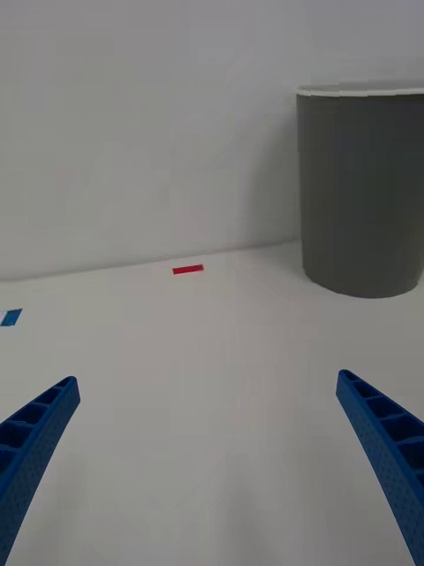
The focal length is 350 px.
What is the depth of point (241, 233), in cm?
54.4
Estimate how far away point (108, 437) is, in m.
0.28
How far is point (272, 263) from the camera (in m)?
0.51
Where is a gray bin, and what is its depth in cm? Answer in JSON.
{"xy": [362, 172], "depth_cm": 34.4}
